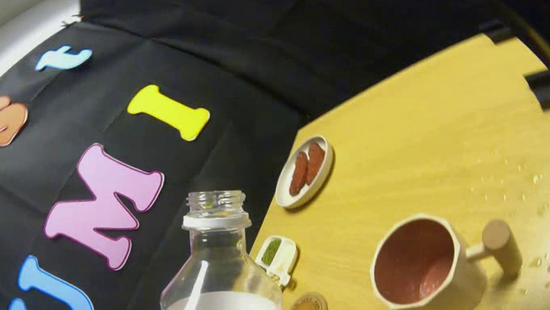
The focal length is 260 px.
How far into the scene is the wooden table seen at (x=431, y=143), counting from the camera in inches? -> Somewhere near 14.1 inches.
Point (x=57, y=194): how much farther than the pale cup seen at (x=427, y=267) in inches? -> Looks like 15.3 inches.
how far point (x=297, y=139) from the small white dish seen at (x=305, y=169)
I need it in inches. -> I get 12.3 inches.
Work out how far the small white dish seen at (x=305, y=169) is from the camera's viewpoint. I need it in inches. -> Somewhere near 27.0 inches.
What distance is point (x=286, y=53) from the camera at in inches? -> About 39.6 inches from the camera.
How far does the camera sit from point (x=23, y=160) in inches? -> Depth: 22.7 inches.
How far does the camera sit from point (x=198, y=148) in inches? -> Close to 33.6 inches.
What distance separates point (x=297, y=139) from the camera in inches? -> Point (x=297, y=139) sits about 38.4 inches away.
